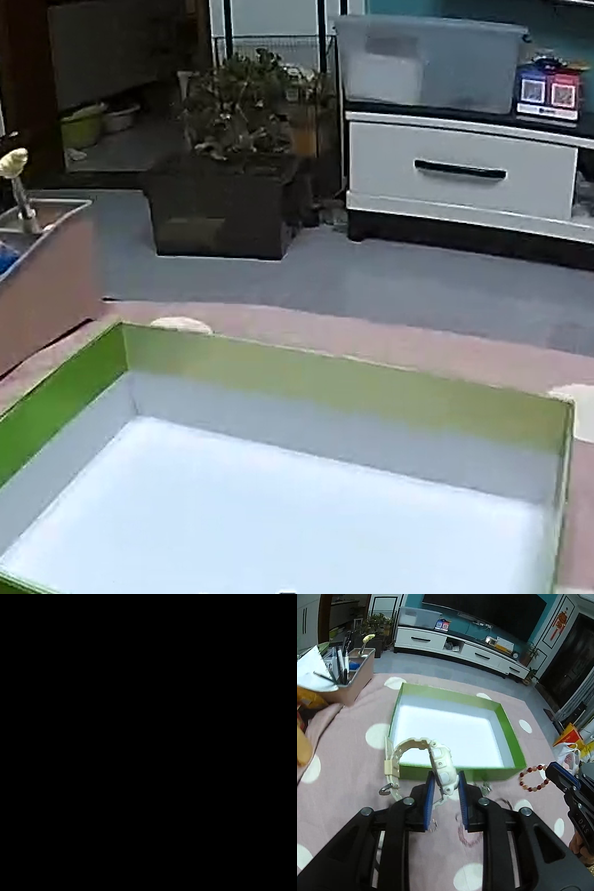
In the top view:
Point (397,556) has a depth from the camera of 34.2 cm.
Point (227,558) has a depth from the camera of 34.3 cm.
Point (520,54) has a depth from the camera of 164.4 cm.
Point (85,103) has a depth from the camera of 324.8 cm.
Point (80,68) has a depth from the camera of 314.2 cm.
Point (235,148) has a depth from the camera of 203.5 cm.
